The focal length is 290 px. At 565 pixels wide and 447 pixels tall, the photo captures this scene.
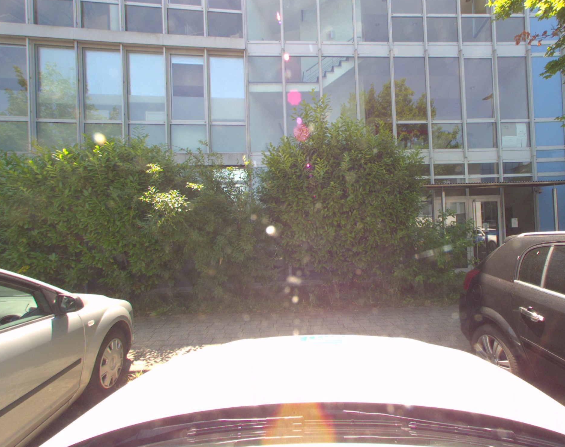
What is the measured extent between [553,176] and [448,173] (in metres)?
3.32

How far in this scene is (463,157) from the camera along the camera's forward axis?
9129 millimetres

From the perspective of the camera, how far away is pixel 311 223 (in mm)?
5285

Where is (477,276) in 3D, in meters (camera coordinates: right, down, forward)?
(1.91, 0.51, 2.63)

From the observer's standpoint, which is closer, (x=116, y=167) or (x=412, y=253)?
(x=116, y=167)

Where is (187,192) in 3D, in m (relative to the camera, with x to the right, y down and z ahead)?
(-1.78, -0.59, 5.91)

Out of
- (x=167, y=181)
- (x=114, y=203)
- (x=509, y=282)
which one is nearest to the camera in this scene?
(x=509, y=282)

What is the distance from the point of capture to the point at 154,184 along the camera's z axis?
567cm

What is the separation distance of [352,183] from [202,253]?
282 cm

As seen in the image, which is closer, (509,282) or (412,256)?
(509,282)

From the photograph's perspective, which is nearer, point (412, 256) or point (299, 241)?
point (299, 241)

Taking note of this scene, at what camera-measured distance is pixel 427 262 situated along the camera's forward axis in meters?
5.97

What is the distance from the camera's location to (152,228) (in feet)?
16.2

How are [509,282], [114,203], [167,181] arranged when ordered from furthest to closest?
[167,181], [114,203], [509,282]

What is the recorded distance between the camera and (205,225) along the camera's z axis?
539 centimetres

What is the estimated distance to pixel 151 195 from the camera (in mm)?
5351

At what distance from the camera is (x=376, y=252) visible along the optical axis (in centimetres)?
553

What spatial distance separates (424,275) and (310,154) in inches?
129

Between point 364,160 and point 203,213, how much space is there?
2945 millimetres

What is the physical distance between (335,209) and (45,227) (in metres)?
4.86

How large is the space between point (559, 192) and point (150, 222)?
12.3 meters

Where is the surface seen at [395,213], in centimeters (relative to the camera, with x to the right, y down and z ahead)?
(217, -18, 529)

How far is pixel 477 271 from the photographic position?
261 cm
